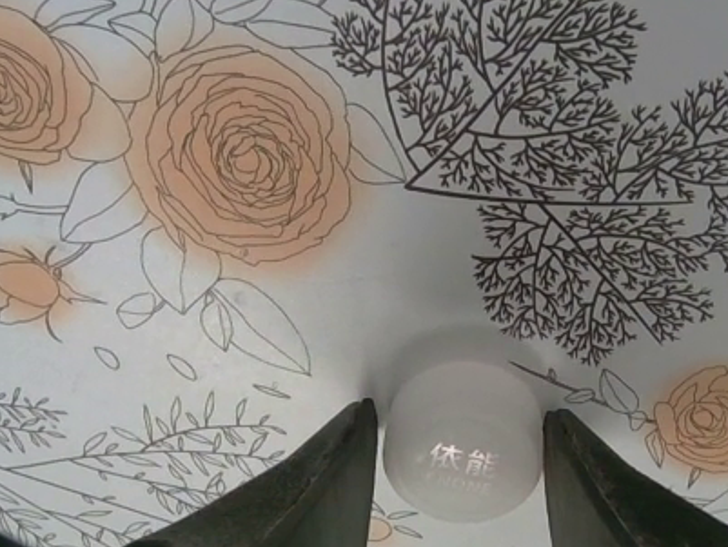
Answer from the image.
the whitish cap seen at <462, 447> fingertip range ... 0.012 meters
